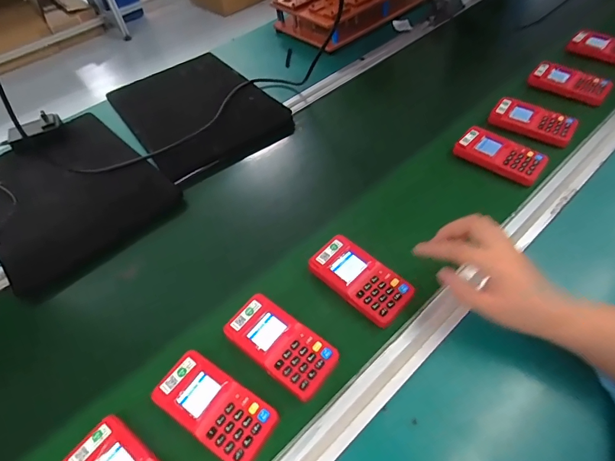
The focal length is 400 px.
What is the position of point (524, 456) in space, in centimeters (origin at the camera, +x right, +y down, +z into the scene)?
(20.0, 20.9, 36.5)

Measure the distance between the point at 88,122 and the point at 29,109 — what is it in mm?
1832

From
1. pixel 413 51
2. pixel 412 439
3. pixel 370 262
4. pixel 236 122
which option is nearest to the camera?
pixel 412 439

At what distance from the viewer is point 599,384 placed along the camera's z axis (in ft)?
1.208

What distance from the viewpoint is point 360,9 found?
85.6cm

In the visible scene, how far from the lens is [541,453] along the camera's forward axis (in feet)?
1.187

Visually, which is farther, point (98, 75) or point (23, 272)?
point (98, 75)

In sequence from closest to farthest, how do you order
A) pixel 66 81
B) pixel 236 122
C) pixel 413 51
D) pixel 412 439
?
pixel 412 439 → pixel 236 122 → pixel 413 51 → pixel 66 81

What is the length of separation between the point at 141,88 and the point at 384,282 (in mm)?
670

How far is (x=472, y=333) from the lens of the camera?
0.398m

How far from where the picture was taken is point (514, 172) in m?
0.570

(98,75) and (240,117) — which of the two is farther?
(98,75)

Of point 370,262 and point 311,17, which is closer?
point 370,262

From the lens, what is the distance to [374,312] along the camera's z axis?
0.448 meters

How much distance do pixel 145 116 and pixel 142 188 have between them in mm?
246

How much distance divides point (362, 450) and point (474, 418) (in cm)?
11.4

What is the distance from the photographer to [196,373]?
0.414 metres

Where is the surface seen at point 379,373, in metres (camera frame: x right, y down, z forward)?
(0.075, 0.148, 0.409)

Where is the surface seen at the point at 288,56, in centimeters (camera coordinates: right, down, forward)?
(-4.1, -38.0, 86.3)

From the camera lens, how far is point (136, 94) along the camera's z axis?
0.818m

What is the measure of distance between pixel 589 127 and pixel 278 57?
61.2cm

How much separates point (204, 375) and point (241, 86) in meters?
0.561

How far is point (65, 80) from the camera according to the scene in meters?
2.376
